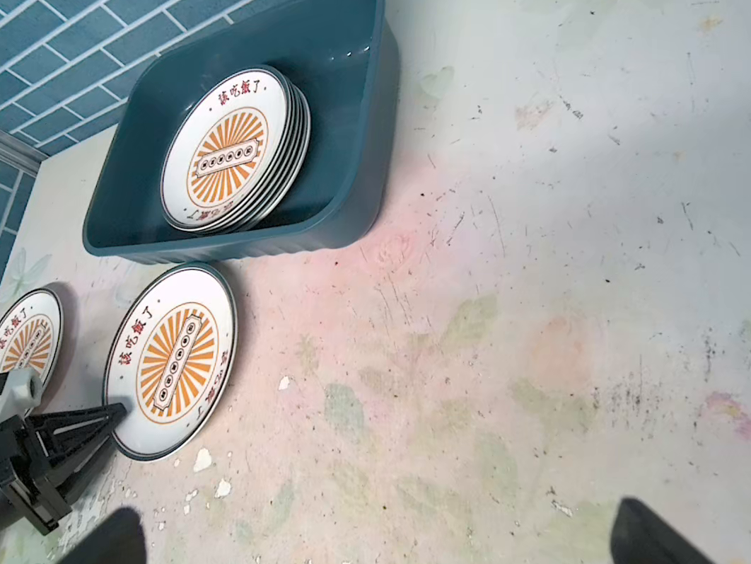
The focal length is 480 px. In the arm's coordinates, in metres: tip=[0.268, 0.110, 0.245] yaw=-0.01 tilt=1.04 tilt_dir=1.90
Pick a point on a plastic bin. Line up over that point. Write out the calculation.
Plastic bin: pixel (362, 119)
Going straight down, the gripper lands at: (568, 524)
Offset right in the image ≈ -0.087 m
Offset up in the image ≈ 0.262 m
Image right, in the arm's axes = (cos(yaw), sin(yaw)) = (cos(-0.01), sin(-0.01)) = (1.000, -0.010)
Image up, in the arm's axes = (-sin(yaw), cos(yaw)) = (0.010, 1.000)
Move = offset right × image right + offset up × image up = -0.087 × (1.000, -0.010) + 0.262 × (0.010, 1.000) = (-0.084, 0.263) m
New position = tip + move = (0.268, 0.110) + (-0.084, 0.263) = (0.184, 0.373) m
Distance to move = √((-0.084)² + 0.263²) = 0.276 m
Lined up before moving (within 0.02 m)? 0.276 ≥ 0.02, so no
